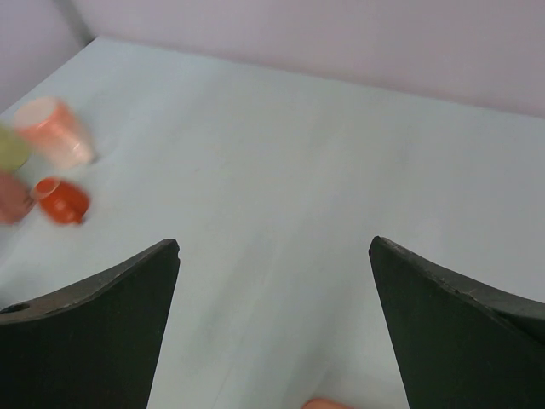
Question: What's the depth to the point at (73, 166)?
Answer: Somewhere near 55.9 cm.

Question: Who's closer to the camera, the point at (251, 244) or the point at (222, 147)?
Answer: The point at (251, 244).

Question: In this image, which is closer: the point at (324, 79) or the point at (444, 296)?
Answer: It looks like the point at (444, 296) is nearer.

Question: I want to know how far the point at (111, 274) is from the camera.
Answer: Maybe 10.0 cm.

Question: Estimate the camera's range to the point at (54, 214).
Answer: It's about 46.9 cm away.

Question: How far are the point at (222, 147) and the point at (73, 166) from each other?
Answer: Best guess: 25.8 cm.

Question: Distance, the point at (54, 214) to the point at (251, 244)?
Answer: approx 28.9 cm

